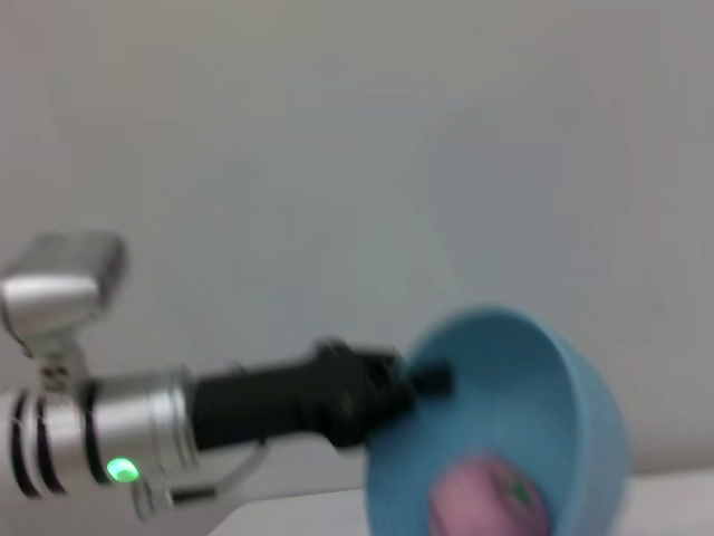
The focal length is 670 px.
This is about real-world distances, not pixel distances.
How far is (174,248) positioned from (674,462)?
535mm

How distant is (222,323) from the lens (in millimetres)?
763

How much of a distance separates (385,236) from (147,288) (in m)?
0.330

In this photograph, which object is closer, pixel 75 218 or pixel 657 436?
pixel 657 436

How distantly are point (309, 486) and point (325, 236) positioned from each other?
0.333 m

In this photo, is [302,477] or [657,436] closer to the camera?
[657,436]

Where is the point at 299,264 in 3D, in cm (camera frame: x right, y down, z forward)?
(-6.6, -0.6, 68.0)

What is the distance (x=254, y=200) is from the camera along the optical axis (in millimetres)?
668

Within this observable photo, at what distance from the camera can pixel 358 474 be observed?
76.3 centimetres

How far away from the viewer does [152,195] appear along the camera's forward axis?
730mm

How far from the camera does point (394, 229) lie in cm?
60.5

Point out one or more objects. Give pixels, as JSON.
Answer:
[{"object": "peach", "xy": [490, 496]}]

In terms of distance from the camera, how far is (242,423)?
39.7cm

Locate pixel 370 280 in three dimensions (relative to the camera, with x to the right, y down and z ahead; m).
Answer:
(0.006, 0.011, 0.649)

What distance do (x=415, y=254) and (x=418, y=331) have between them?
0.263 ft

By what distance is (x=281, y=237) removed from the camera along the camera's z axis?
26.57 inches

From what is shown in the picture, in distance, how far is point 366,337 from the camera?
2.236 ft
